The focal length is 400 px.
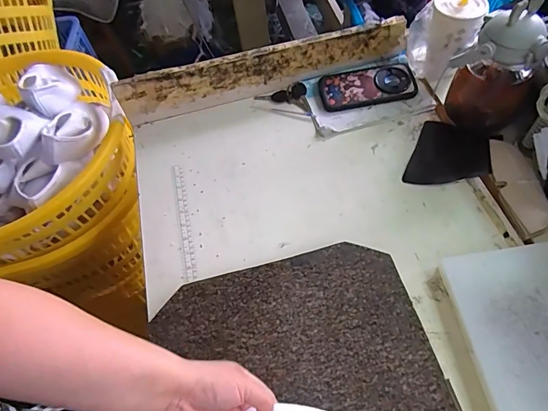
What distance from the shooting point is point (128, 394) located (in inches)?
14.21

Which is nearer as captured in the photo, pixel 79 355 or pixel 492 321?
pixel 79 355

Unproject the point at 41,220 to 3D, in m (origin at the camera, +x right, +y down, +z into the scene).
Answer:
(-0.377, 0.024, 0.667)

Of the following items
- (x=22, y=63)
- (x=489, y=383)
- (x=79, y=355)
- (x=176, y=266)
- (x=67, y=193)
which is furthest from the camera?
(x=22, y=63)

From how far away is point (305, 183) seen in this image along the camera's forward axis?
65.0 centimetres

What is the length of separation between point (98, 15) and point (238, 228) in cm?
146.2

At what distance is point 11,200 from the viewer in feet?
2.31

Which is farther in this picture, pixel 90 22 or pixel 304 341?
pixel 90 22

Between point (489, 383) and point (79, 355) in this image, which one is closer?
point (79, 355)

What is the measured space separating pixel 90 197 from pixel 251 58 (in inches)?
14.92

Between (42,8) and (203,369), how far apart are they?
105.8 centimetres

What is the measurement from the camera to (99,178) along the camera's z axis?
2.430 ft

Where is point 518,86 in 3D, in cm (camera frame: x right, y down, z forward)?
(35.5, -17.2, 58.3)

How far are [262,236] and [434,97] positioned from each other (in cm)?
39.5

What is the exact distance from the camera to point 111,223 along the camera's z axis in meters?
0.78

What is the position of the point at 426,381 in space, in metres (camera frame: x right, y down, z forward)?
(0.176, 0.203, 0.458)

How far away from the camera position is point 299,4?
1862 mm

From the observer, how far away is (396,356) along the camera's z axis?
18.81 inches

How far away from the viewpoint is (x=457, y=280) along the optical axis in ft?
1.68

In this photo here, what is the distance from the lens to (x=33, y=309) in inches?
13.70

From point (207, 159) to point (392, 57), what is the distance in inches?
15.57

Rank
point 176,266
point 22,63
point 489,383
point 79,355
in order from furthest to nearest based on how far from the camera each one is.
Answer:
point 22,63 → point 176,266 → point 489,383 → point 79,355

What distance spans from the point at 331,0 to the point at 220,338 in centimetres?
203.9
